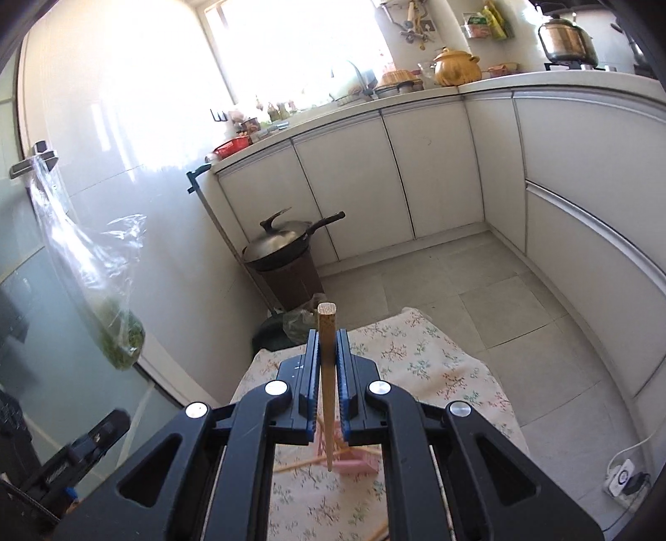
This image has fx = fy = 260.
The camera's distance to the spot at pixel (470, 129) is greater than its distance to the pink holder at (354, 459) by 0.655 metres.
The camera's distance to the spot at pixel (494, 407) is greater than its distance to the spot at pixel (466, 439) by 0.287 metres.
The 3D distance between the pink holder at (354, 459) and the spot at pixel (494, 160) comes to 1.133 metres.
